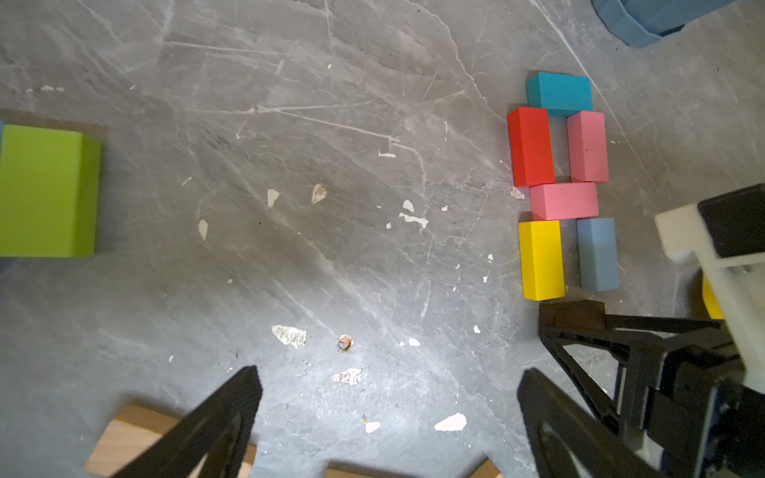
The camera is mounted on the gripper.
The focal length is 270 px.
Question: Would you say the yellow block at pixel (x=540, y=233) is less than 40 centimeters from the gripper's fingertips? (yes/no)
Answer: Yes.

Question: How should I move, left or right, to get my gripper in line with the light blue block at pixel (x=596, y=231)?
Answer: That's right.

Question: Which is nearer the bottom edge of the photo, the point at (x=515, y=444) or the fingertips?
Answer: The point at (x=515, y=444) is closer to the bottom edge than the fingertips.

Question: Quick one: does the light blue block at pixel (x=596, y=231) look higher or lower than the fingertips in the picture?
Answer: The light blue block at pixel (x=596, y=231) is higher in the picture.

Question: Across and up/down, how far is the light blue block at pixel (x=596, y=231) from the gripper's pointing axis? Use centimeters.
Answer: Go 19.0 centimeters to the right and 2.1 centimeters down.

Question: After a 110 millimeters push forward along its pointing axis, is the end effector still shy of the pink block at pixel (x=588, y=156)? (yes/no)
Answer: Yes.

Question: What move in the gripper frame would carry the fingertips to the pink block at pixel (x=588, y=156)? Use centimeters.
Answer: Using the gripper's own axes, the move from the fingertips to the pink block at pixel (x=588, y=156) is 18.4 centimeters to the right, 3.5 centimeters up and 18.2 centimeters forward.

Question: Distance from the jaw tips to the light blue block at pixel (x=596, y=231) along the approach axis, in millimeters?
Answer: Still 151 millimeters.

